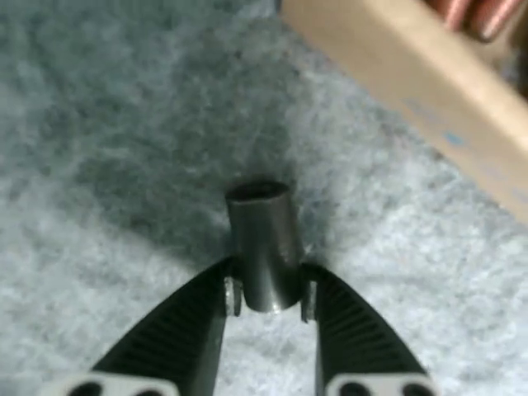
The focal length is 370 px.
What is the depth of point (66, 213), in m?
0.108
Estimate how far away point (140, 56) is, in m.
0.095
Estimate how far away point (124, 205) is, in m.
0.107
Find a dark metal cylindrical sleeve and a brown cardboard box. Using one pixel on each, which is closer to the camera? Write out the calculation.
Dark metal cylindrical sleeve: pixel (268, 247), depth ≈ 9.9 cm
Brown cardboard box: pixel (435, 76), depth ≈ 5.4 cm
Comparison: 5.4 < 9.9
Closer: brown cardboard box
